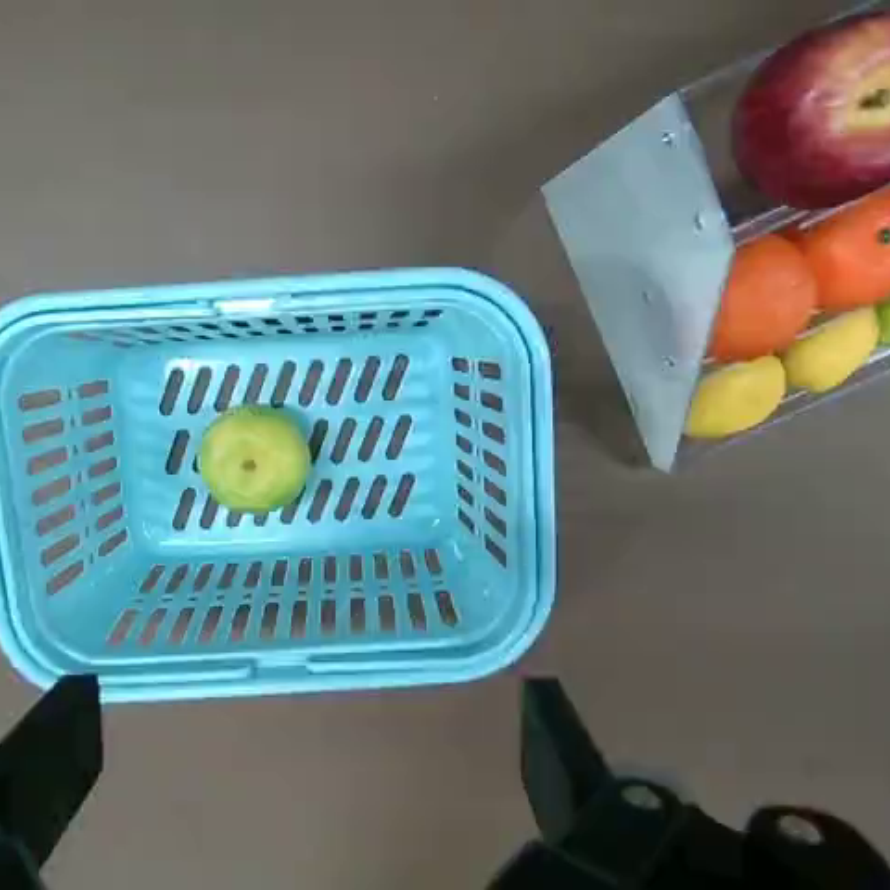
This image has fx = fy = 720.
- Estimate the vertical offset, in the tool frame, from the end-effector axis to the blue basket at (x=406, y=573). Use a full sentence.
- In the gripper's own frame, the vertical correction needed to align with the blue basket at (x=406, y=573) is 83 mm down.
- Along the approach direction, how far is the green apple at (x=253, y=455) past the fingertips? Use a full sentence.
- The approach depth from the fingertips to the green apple at (x=253, y=455) is about 352 mm.
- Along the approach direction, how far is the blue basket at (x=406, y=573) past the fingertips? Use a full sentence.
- The approach depth from the fingertips to the blue basket is about 364 mm.
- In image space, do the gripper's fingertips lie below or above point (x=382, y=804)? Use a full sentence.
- The gripper's fingertips appear above point (x=382, y=804) in the image.
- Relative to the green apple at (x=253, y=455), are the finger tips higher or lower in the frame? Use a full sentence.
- The finger tips are lower in the frame.
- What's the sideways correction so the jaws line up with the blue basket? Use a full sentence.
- Seen from the wrist camera, the blue basket is offset from the fingertips by 41 mm right.
